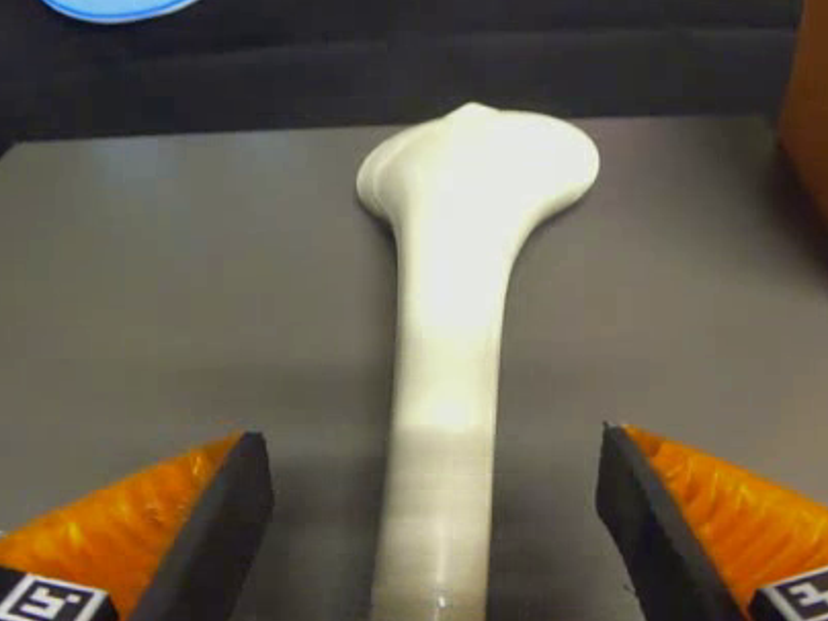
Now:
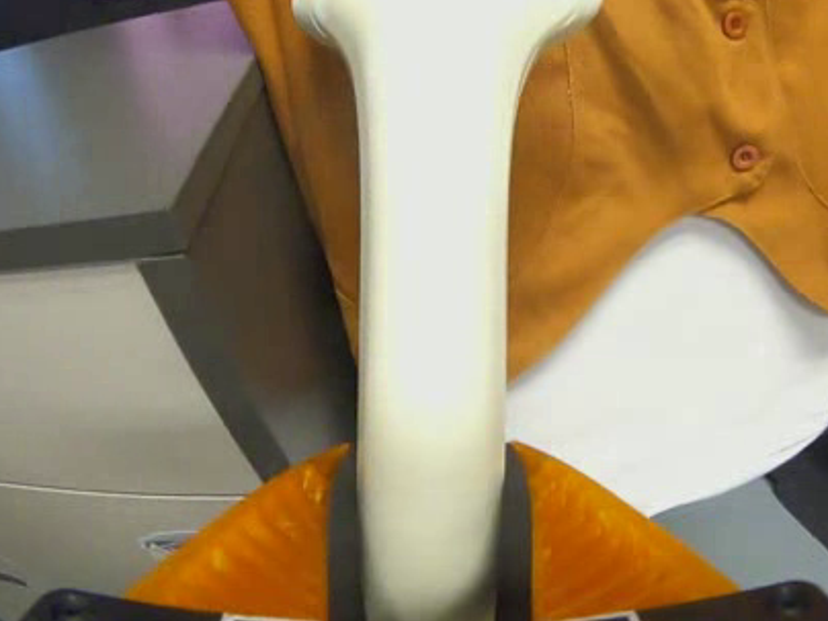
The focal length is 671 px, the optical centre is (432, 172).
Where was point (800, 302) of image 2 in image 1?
out of view
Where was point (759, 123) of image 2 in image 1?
out of view
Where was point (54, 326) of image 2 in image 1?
out of view
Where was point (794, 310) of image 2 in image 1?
out of view
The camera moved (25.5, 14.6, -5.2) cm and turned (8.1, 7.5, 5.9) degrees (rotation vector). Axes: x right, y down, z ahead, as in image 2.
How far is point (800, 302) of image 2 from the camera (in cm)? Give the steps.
In image 1: out of view, so can't triangulate
Depth ≈ 38.2 cm
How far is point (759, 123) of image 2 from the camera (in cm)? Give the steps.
In image 1: out of view, so can't triangulate
Depth ≈ 32.6 cm
